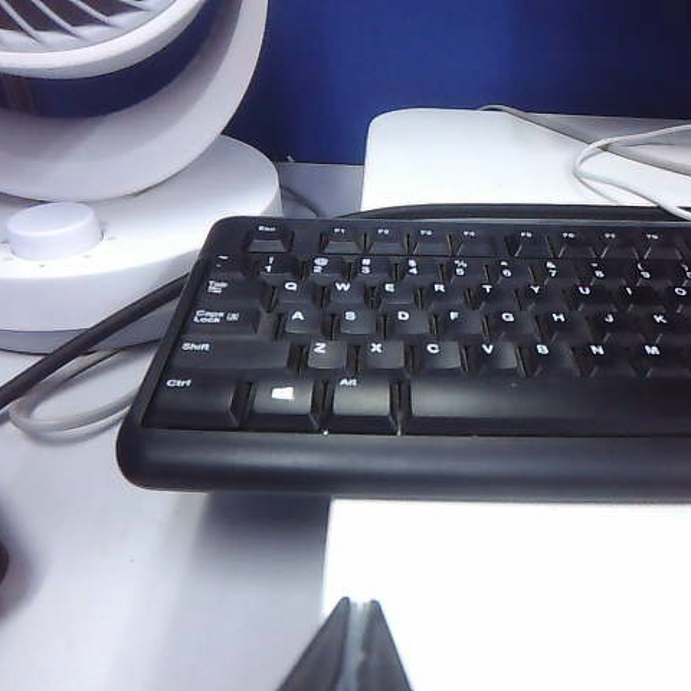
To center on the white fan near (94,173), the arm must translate left.
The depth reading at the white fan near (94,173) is 33.4 centimeters.
